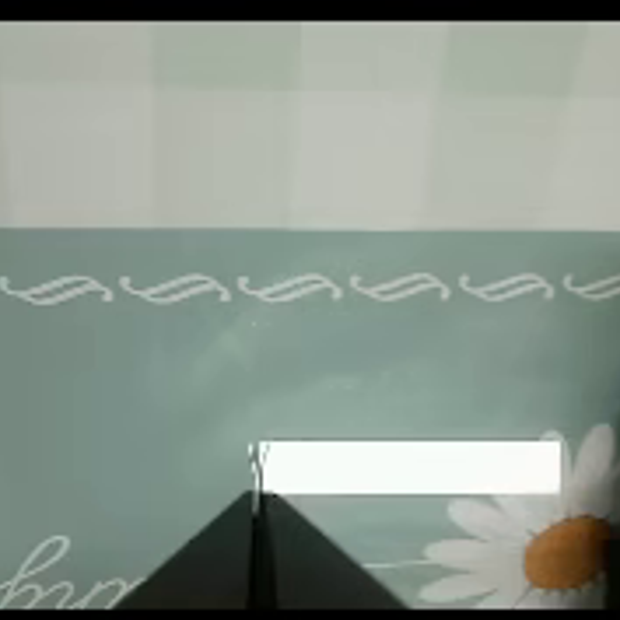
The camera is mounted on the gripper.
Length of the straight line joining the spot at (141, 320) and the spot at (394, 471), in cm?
Looks like 11.6 cm.
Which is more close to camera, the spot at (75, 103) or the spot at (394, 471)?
The nearer one is the spot at (75, 103).
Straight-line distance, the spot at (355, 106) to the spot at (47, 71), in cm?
I'd say 9.1 cm.
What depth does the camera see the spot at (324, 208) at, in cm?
Around 26.2 cm.
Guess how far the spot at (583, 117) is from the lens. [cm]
The camera is 26.8 cm from the spot at (583, 117).
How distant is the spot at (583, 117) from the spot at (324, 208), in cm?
They're about 8.7 cm apart.
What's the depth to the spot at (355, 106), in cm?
It's 25.0 cm away.
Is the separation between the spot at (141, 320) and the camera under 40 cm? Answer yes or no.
Yes
